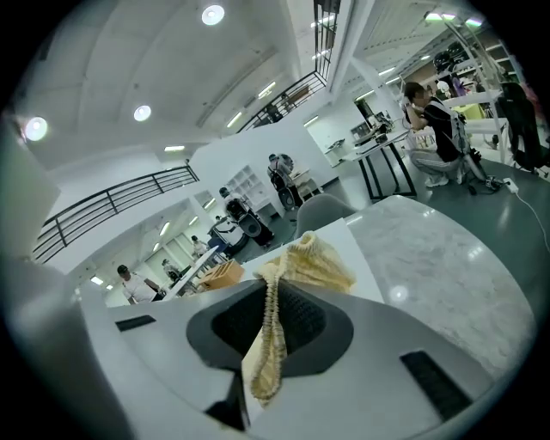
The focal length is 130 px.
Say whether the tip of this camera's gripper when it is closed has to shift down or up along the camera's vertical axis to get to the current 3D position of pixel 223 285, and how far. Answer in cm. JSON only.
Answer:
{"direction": "down", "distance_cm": 32.9}

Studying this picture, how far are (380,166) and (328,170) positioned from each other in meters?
1.359

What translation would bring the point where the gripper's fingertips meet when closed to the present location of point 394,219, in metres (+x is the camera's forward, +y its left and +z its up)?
(0.215, -0.378, 0.044)

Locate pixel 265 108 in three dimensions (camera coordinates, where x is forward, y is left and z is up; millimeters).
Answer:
(4537, 385, 4561)

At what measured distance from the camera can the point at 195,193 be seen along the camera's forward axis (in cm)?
414.7

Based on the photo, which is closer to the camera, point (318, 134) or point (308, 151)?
point (308, 151)

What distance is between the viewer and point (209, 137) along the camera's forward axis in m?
6.153

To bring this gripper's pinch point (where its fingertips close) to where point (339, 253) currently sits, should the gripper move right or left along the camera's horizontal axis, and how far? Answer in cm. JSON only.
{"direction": "right", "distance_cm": 21.3}

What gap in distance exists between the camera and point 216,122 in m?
6.149

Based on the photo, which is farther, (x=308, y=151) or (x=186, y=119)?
(x=186, y=119)

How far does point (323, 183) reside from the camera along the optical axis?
11.659ft

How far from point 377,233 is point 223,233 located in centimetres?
379.1

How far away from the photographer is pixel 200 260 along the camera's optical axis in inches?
78.25

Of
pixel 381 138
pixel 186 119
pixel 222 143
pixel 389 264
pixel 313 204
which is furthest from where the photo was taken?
pixel 186 119

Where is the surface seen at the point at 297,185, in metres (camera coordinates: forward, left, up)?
(3.453, -0.618, 0.861)

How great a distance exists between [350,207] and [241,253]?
10.568ft

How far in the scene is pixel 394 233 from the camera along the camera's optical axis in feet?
0.945

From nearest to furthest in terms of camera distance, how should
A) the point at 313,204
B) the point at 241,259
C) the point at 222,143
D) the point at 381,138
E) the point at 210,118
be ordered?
the point at 313,204
the point at 381,138
the point at 241,259
the point at 222,143
the point at 210,118

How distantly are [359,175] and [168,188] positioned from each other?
18.768 ft

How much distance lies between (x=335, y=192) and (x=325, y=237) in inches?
111.22

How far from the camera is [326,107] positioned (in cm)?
432.0

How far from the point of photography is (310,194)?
3.584 metres

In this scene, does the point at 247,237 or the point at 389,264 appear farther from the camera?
the point at 247,237

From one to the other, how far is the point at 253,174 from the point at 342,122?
14.867 feet

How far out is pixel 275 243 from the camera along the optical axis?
104.51 inches

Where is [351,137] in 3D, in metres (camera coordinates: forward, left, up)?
(4.636, -3.285, 3.413)

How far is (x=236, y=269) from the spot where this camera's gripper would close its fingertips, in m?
0.632
